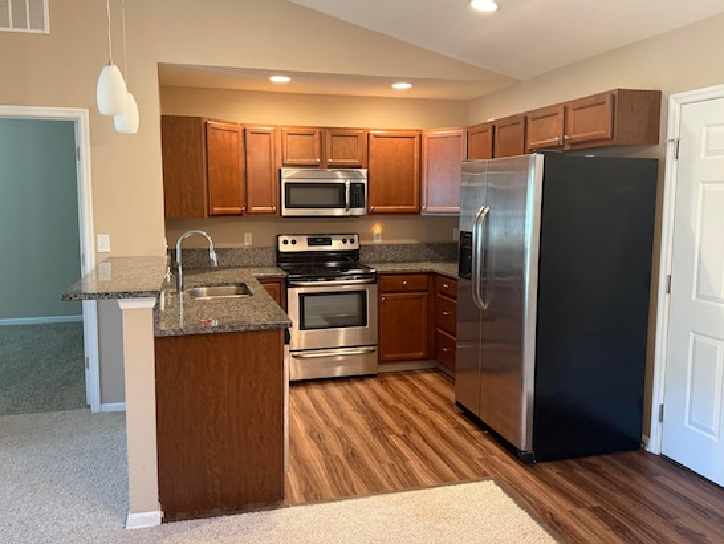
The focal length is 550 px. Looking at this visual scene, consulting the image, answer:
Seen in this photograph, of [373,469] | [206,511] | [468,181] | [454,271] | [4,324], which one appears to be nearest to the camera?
[206,511]

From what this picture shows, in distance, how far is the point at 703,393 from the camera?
10.1ft

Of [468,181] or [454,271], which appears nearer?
[468,181]

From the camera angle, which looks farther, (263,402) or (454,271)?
(454,271)

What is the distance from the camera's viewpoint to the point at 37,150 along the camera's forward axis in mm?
6383

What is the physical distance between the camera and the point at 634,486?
3.02 m

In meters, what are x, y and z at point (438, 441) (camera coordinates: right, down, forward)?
(0.48, 1.07, 3.54)

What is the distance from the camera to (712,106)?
2922 mm

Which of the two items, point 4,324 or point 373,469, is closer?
point 373,469

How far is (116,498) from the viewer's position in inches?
110

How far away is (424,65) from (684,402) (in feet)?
9.58

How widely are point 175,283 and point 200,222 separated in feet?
4.03

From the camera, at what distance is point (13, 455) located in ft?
10.7

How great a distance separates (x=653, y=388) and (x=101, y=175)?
382 centimetres

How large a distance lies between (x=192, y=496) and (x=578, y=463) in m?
2.18

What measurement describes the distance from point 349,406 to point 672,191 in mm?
2545

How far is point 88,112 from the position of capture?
367cm

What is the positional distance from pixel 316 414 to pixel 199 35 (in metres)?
2.79

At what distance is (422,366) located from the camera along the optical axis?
505 cm

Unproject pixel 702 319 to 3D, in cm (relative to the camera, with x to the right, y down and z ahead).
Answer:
(186, 26, 308)

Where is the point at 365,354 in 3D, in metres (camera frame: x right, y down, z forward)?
(0.03, 0.71, 4.74)

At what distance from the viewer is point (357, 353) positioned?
4.71 m

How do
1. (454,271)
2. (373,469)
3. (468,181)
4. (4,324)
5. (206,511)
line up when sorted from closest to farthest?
(206,511) < (373,469) < (468,181) < (454,271) < (4,324)
